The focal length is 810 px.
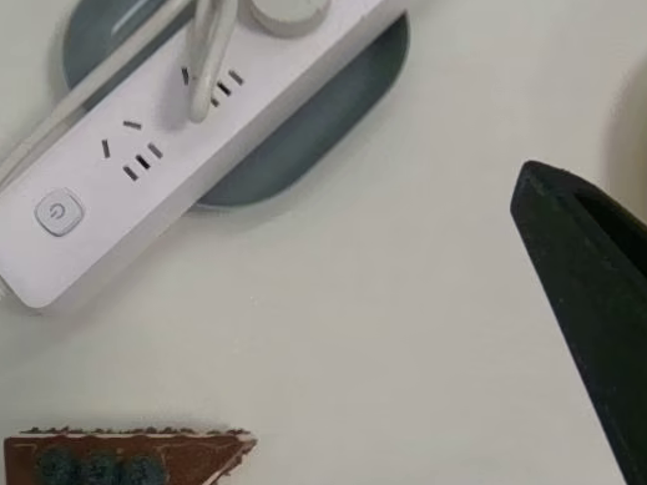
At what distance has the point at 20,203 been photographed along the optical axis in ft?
0.985

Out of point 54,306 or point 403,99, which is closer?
point 54,306

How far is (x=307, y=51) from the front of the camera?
0.319 meters

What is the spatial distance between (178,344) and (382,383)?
0.282 ft

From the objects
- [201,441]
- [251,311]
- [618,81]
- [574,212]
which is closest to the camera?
[574,212]

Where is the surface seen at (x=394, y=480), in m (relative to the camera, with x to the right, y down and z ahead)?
(0.026, 0.094, 0.336)

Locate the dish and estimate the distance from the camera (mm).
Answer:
(339, 119), 358 mm

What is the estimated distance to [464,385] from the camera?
34.5cm

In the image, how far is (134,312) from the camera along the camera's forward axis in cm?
34.9

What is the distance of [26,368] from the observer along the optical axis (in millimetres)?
342

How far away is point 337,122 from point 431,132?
4.3 centimetres

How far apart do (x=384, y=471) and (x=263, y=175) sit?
0.132m

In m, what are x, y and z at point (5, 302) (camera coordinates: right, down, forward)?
(-0.144, 0.028, 0.349)

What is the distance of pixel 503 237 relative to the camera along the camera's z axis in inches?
14.16

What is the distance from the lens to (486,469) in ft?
1.108

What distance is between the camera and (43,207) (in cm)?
29.9

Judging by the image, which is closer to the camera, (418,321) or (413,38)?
(418,321)

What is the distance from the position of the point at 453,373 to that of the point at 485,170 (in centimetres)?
8.8
